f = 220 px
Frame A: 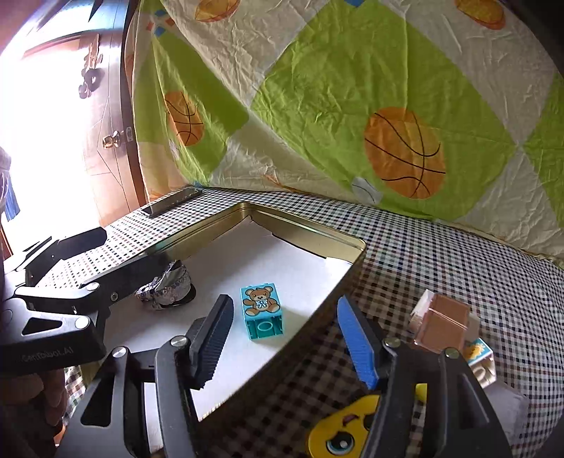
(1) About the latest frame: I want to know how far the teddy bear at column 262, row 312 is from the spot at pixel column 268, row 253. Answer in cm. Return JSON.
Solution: {"value_cm": 12.4}
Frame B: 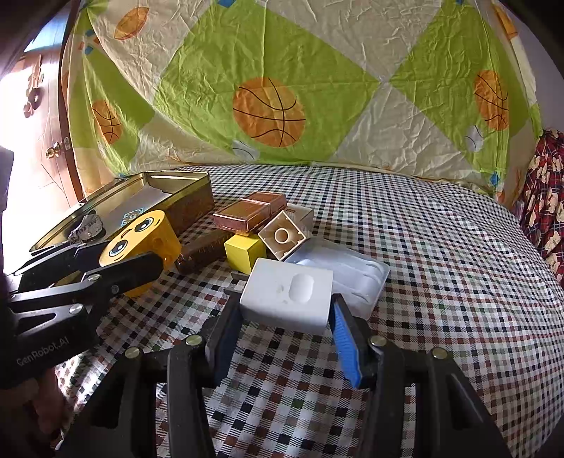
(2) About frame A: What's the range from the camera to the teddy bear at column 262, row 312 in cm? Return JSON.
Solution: {"value_cm": 16.6}
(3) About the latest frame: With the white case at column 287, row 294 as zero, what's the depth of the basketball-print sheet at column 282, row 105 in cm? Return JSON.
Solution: {"value_cm": 26.4}
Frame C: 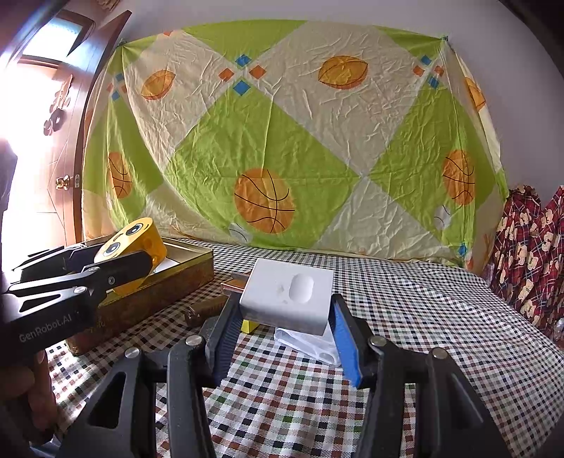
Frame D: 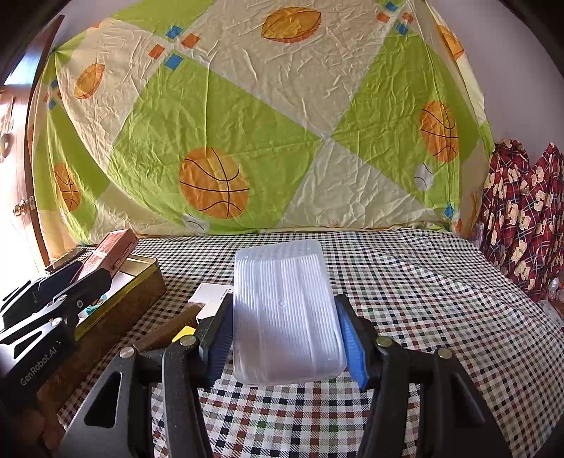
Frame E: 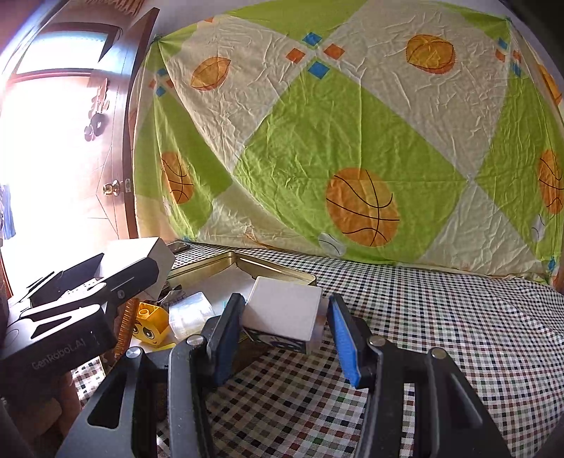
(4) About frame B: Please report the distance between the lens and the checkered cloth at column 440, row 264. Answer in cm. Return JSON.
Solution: {"value_cm": 19.4}
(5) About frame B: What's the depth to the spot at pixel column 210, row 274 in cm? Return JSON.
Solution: {"value_cm": 19.5}
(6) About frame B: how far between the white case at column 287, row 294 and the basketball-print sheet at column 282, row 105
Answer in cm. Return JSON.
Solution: {"value_cm": 40.2}
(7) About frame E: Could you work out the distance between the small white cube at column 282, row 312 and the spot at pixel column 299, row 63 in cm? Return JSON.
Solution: {"value_cm": 50.3}
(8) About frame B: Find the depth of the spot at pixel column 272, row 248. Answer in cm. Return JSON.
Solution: {"value_cm": 18.4}
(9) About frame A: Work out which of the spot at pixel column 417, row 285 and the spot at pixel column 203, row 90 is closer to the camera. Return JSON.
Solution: {"value": "spot at pixel column 417, row 285"}
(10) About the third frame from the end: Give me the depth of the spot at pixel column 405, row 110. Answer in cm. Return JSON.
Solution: {"value_cm": 42.6}
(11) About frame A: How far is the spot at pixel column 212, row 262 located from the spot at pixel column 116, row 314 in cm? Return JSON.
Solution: {"value_cm": 14.2}
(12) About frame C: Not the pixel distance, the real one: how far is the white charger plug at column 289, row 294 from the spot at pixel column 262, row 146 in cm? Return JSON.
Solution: {"value_cm": 46.1}
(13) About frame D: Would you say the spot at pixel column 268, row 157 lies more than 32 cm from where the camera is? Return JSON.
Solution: {"value": true}
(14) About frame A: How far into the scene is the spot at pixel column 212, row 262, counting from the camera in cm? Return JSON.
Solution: {"value_cm": 26.6}
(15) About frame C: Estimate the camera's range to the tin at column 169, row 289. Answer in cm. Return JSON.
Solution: {"value_cm": 26.0}
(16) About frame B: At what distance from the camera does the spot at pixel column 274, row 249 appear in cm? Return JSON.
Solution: {"value_cm": 18.4}
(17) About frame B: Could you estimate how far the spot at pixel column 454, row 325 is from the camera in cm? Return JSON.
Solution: {"value_cm": 13.1}
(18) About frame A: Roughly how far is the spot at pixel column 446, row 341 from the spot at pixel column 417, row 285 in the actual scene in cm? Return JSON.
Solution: {"value_cm": 12.4}
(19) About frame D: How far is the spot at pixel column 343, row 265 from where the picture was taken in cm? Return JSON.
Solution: {"value_cm": 34.7}
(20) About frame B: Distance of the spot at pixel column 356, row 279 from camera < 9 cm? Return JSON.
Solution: {"value": false}
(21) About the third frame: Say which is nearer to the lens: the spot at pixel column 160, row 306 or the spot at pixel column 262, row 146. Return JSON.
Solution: {"value": "spot at pixel column 160, row 306"}
